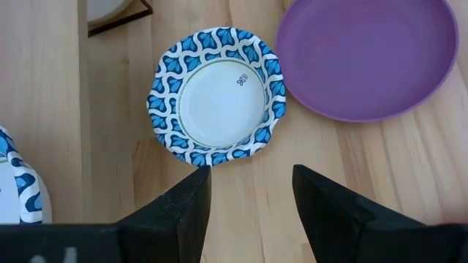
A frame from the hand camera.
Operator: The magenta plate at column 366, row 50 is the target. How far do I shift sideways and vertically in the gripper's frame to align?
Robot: The gripper should go 0.157 m to the right and 0.049 m up.
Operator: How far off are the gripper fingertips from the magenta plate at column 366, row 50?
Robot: The magenta plate at column 366, row 50 is 0.272 m away.
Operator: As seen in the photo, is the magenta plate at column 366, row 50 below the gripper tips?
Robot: No.
